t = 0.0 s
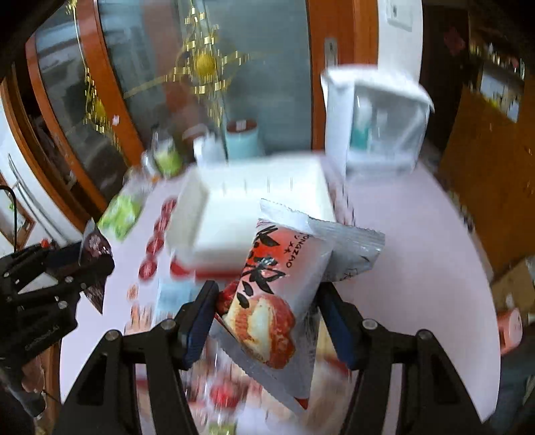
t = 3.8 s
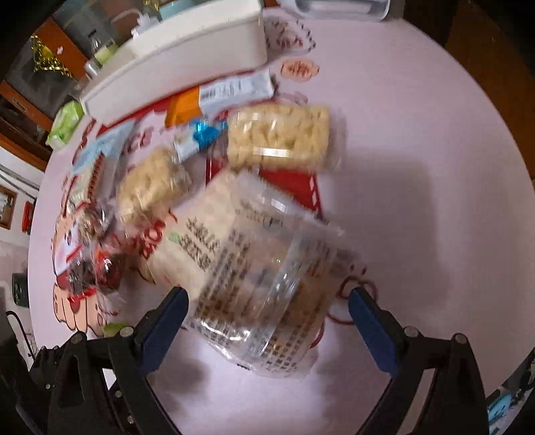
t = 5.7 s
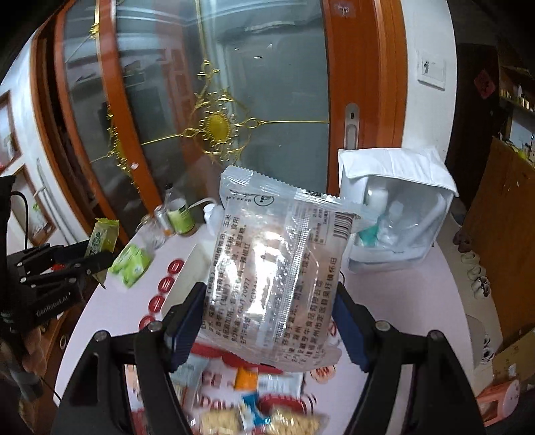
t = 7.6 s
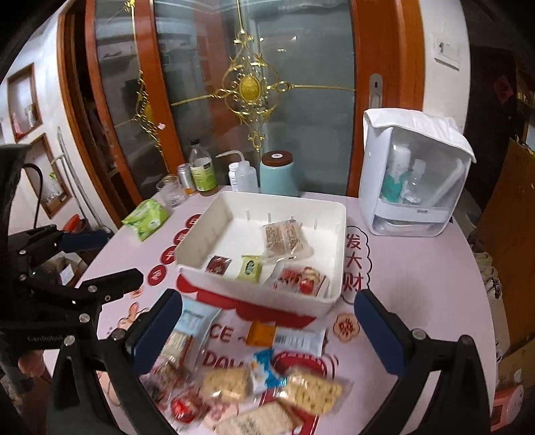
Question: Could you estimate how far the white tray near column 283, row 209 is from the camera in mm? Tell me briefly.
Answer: It's 494 millimeters away.

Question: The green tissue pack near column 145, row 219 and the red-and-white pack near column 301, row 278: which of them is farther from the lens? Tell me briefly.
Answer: the green tissue pack

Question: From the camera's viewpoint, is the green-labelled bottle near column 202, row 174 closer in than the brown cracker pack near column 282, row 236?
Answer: no

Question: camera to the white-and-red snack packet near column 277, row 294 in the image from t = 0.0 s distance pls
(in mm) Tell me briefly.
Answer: That's 89 millimeters.

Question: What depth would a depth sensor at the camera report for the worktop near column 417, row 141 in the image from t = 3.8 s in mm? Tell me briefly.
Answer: Roughly 155 millimeters from the viewpoint.

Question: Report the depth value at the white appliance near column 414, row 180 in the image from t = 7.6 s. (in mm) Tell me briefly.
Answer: About 355 millimeters.

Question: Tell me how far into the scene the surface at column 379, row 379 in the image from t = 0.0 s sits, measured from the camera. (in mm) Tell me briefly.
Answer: That's 42 millimeters.

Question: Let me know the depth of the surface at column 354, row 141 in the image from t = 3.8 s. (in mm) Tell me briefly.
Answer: Approximately 164 millimeters.

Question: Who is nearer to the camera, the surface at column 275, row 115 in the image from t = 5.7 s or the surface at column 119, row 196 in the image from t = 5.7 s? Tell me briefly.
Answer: The surface at column 275, row 115 in the image from t = 5.7 s.

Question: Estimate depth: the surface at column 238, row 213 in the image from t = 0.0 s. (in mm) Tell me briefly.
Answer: Looks like 485 millimeters.

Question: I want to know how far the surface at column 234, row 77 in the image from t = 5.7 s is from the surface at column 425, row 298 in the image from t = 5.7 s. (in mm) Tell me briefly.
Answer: About 740 millimeters, straight-line.

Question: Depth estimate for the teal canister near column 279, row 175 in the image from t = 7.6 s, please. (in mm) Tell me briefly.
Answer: Somewhere near 526 millimeters.

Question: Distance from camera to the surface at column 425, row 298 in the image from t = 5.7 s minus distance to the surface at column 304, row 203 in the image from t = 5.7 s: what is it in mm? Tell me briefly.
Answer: It's 286 millimeters farther away.

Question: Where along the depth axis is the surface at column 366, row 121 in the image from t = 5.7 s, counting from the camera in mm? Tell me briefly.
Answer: 398 millimeters from the camera.

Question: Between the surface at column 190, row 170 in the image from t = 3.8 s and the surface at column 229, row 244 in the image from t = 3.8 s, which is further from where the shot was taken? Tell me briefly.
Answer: That's the surface at column 190, row 170 in the image from t = 3.8 s.

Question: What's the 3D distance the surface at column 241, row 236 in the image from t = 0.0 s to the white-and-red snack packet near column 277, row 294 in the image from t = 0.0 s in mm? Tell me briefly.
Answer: Looks like 357 millimeters.

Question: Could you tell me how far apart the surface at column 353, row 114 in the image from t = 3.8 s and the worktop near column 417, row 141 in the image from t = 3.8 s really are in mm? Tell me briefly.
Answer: Best guess: 74 millimeters.

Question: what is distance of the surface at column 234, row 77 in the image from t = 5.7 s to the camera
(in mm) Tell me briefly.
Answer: 395 millimeters, roughly.

